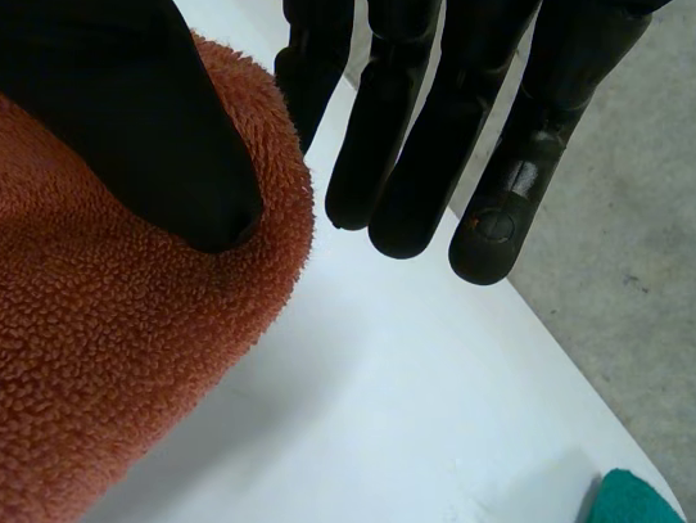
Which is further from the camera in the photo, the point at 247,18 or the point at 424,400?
the point at 247,18

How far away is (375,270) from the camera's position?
36.1cm

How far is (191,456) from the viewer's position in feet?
0.562

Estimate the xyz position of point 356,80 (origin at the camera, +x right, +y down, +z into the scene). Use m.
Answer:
(0.010, -0.232, 0.654)

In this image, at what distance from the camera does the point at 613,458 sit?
48.8 centimetres

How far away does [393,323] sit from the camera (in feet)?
1.089

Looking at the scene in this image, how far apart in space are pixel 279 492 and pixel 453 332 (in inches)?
9.22

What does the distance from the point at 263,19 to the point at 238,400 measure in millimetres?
469

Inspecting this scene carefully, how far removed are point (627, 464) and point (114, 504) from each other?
0.521 metres

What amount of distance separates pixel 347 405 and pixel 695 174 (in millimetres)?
473

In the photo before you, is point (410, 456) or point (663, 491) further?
point (663, 491)

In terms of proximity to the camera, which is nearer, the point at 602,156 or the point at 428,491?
the point at 428,491

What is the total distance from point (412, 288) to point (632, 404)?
1.205 feet

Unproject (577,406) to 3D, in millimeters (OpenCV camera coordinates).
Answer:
(227, 144, 505)

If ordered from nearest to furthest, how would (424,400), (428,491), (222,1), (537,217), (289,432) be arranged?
(289,432) < (428,491) < (424,400) < (222,1) < (537,217)

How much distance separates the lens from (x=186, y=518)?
15.7cm

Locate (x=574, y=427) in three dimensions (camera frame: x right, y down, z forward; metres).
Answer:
(0.204, 0.149, 0.459)

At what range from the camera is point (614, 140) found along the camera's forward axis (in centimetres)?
54.7

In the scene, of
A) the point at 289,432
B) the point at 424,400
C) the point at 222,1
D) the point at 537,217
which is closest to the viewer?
the point at 289,432

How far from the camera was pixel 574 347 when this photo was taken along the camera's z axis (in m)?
0.602

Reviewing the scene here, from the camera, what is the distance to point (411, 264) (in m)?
0.417

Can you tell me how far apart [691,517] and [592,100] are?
47.9cm

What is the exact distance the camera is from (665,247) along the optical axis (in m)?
0.544
